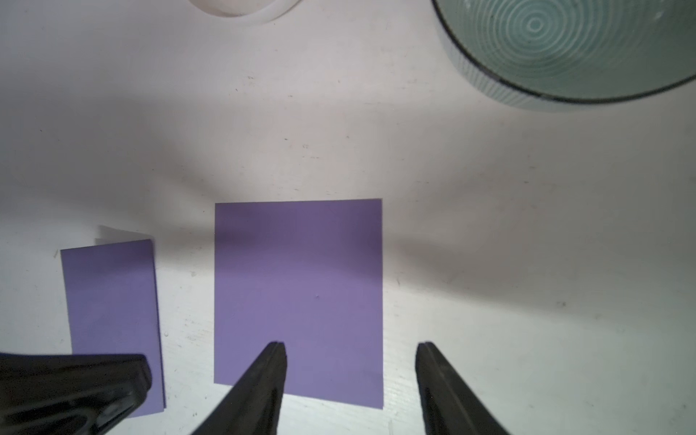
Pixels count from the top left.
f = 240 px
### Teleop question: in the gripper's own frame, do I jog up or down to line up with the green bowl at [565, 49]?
up

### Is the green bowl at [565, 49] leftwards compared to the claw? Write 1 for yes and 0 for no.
0

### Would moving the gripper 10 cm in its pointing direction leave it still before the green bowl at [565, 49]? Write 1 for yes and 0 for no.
0

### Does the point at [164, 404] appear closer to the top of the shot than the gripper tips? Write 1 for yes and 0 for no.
0

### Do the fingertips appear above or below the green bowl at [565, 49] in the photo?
below

